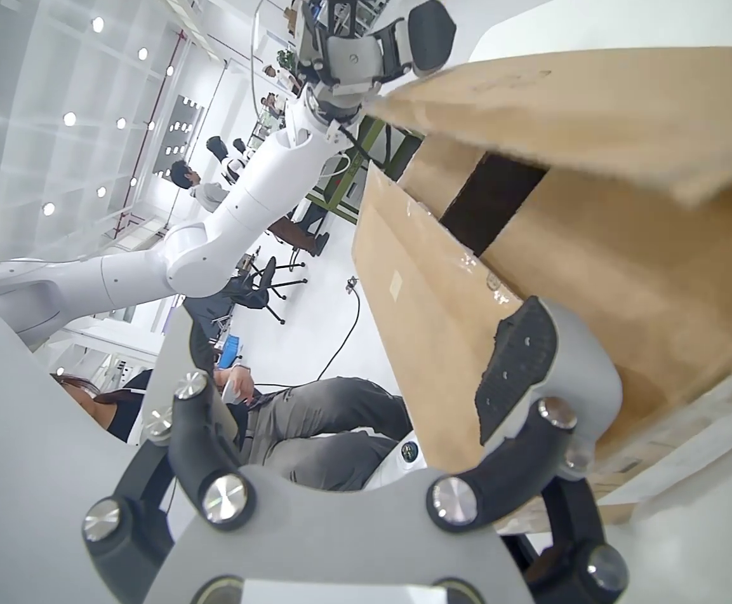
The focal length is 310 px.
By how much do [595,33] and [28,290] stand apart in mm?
841

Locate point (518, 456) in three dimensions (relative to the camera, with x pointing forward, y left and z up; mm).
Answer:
(65, -32, -33)

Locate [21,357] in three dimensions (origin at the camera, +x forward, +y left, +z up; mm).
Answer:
(305, 392, -64)

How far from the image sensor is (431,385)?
0.610 feet

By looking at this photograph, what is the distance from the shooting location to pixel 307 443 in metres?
0.92

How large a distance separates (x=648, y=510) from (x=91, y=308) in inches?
27.09

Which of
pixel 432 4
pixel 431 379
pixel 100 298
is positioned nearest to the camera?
pixel 431 379

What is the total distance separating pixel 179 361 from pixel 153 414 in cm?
1.7

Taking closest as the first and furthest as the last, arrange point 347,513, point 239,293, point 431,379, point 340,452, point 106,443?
point 347,513, point 431,379, point 106,443, point 340,452, point 239,293

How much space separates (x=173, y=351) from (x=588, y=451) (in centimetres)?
12.0

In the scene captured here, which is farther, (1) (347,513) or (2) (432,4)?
(2) (432,4)

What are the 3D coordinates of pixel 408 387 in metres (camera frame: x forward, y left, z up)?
(0.210, -0.027, -0.059)

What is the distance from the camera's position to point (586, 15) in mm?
374

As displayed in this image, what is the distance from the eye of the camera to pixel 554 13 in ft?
1.42

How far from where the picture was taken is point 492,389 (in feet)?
0.30

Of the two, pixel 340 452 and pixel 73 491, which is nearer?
pixel 73 491

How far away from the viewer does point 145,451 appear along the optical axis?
77 millimetres

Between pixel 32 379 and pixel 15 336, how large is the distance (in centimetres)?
6.1

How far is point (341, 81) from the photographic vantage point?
27.8 centimetres

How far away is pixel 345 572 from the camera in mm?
51

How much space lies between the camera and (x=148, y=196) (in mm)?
6209

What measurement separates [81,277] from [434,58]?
551 millimetres

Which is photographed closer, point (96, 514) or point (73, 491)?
point (96, 514)
